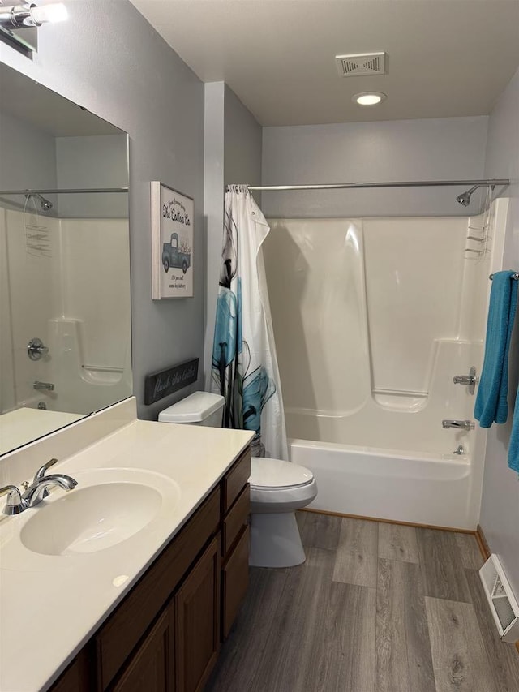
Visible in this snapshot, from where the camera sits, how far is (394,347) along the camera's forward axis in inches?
129

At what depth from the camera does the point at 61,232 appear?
149cm

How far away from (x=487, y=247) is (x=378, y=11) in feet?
4.39

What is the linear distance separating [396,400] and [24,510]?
8.54 feet

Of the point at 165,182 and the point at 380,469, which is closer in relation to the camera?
the point at 165,182

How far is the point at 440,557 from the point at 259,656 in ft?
3.62

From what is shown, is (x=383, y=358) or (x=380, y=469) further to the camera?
(x=383, y=358)

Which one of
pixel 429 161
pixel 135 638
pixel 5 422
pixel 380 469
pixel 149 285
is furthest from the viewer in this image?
pixel 429 161

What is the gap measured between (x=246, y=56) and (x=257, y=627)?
2.48 metres

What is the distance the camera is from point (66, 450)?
59.9 inches

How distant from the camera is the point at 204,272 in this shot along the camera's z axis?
8.70 ft

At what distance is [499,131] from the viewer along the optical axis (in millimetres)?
2670

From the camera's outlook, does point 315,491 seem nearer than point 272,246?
Yes

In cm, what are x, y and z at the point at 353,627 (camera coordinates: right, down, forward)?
(38, 112, 192)

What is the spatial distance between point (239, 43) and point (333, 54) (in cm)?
44

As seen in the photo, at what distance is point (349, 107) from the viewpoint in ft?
9.51

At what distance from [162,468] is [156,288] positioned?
88cm

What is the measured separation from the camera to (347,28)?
1.96 metres

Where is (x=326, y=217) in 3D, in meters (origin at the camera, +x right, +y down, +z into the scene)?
(0.46, -0.88, 3.32)

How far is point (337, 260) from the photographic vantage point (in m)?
3.28

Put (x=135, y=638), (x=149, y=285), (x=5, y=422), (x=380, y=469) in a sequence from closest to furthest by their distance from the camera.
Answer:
(x=135, y=638), (x=5, y=422), (x=149, y=285), (x=380, y=469)

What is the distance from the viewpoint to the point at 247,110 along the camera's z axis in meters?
2.97

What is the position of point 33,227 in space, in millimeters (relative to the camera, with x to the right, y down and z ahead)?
(-640, -336, 1361)
